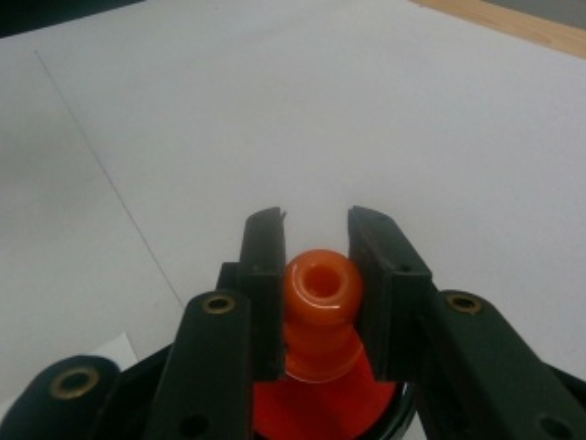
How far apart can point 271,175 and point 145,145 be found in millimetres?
79

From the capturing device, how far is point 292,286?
90 mm

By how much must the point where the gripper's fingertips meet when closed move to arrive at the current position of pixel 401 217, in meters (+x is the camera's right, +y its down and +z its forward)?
(0.042, -0.010, 0.064)

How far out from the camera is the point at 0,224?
0.184m

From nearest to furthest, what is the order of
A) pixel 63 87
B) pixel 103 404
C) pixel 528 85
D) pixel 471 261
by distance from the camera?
pixel 103 404
pixel 471 261
pixel 528 85
pixel 63 87

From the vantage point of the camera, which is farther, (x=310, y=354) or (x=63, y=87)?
(x=63, y=87)

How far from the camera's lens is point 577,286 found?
0.486 feet

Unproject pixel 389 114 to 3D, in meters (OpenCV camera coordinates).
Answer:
(0.056, -0.061, 0.233)

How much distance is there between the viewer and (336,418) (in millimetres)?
103

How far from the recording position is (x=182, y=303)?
0.151 metres

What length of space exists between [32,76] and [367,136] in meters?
0.251

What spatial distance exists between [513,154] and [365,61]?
0.126 metres

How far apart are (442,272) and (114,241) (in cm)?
13.9

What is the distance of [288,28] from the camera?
1.069 feet

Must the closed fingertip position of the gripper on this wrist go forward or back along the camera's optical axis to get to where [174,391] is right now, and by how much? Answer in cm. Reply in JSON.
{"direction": "back", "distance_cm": 6.2}

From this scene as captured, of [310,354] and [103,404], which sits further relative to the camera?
[310,354]

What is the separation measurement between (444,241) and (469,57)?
0.577 feet

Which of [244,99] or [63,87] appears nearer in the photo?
[244,99]

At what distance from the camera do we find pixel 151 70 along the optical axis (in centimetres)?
28.4

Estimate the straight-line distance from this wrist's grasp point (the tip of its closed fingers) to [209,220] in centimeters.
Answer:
8.1

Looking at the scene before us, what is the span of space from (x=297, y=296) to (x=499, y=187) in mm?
139

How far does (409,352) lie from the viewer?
0.258 feet

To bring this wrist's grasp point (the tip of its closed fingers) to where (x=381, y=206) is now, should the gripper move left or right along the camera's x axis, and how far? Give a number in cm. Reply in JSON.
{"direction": "right", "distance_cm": 3.5}

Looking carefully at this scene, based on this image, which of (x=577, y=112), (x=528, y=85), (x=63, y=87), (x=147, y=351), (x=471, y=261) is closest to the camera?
(x=147, y=351)

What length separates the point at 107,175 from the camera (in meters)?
0.207

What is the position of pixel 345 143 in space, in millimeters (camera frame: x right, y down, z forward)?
(28, -41, 215)

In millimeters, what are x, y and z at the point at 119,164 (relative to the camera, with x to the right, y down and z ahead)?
(-94, -30, 212)
